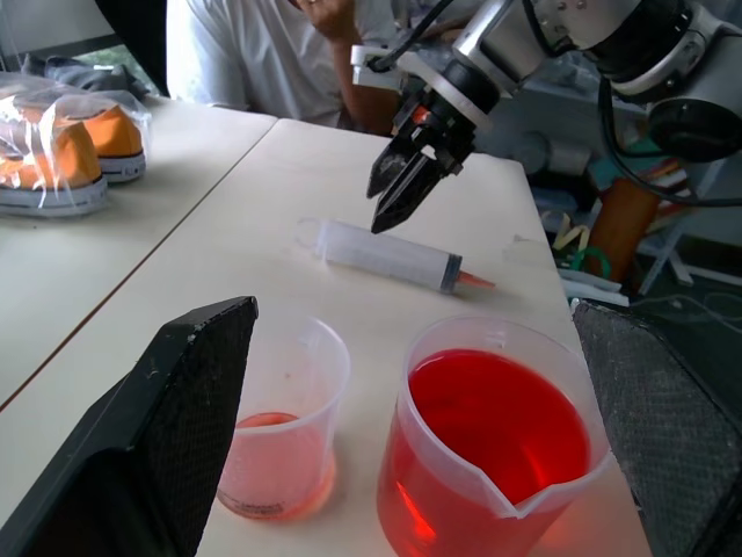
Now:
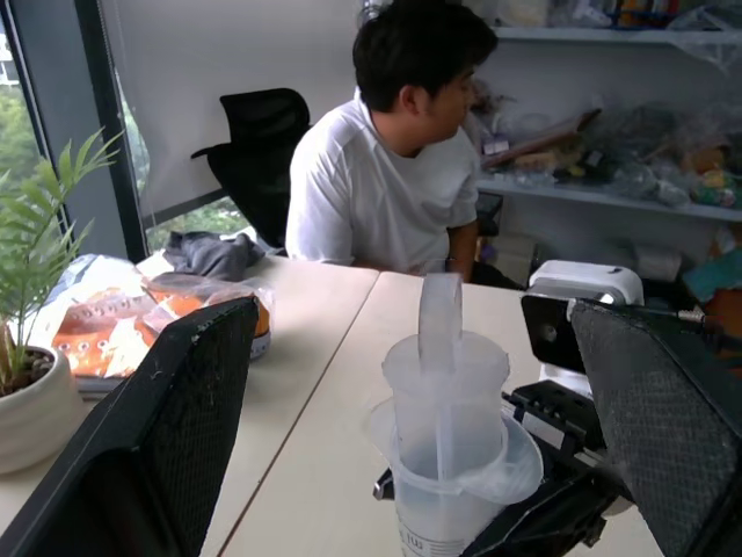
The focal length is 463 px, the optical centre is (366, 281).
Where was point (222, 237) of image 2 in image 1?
[96, 67]
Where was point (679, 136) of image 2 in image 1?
hidden
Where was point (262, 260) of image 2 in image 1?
[146, 98]
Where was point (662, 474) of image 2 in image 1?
on the gripper
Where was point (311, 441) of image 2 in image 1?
[180, 253]
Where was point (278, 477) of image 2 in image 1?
[141, 281]
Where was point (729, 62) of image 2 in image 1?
out of view
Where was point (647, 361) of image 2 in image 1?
on the gripper
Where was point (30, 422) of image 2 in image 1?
out of view
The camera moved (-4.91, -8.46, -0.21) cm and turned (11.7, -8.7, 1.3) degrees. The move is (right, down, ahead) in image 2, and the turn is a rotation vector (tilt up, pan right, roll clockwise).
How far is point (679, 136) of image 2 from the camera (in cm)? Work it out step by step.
Same point in image 1: hidden, so can't triangulate
Depth ≈ 144.6 cm
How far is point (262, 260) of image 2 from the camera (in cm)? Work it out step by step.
Same point in image 1: (146, 98)
Lens distortion: small
Without the rotation = (146, 98) rotated by (-11.7, 8.7, -1.3) degrees = (234, 211)
Disparity in y = 211 − 260 = -49 px
Pixels from centre = 211 − 281 = -70 px
Depth = (focal length × move down − pixels from centre × move ahead) / disparity = (463 × (-8.46) − (-70) × (-0.21)) / (-49) = (-3916.98 − 14.7) / (-49) = -3931.68 / (-49) = 80.2 cm
